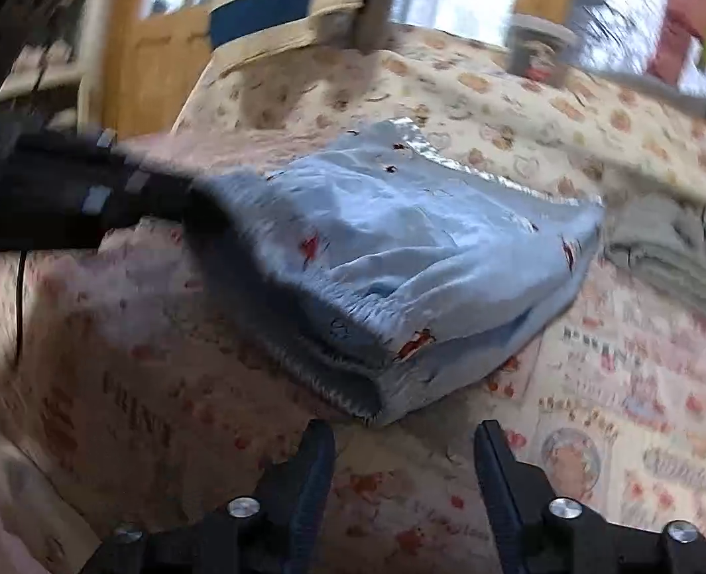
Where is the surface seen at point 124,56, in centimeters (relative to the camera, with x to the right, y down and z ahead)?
(-80.5, -79.8, 106.8)

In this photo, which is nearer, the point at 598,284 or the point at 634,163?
the point at 598,284

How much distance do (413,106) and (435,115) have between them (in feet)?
0.12

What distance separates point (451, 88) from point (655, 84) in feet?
1.62

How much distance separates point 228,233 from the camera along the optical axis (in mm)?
159

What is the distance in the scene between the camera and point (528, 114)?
45.9 cm

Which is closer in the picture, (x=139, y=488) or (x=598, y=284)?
(x=139, y=488)

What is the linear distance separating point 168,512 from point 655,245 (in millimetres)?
389

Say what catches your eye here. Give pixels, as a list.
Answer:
- pants [405, 270]

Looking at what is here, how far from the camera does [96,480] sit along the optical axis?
10.8 cm

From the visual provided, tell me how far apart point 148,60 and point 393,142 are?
1.05 m

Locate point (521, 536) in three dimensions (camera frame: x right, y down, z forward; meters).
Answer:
(0.029, 0.045, 0.058)

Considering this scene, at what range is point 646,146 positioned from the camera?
0.40 metres

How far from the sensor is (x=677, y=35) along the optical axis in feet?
2.14

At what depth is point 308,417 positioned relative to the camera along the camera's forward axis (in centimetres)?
14.2

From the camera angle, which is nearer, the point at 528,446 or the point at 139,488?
the point at 139,488

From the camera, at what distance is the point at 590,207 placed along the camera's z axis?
0.39 metres

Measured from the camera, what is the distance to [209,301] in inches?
7.64
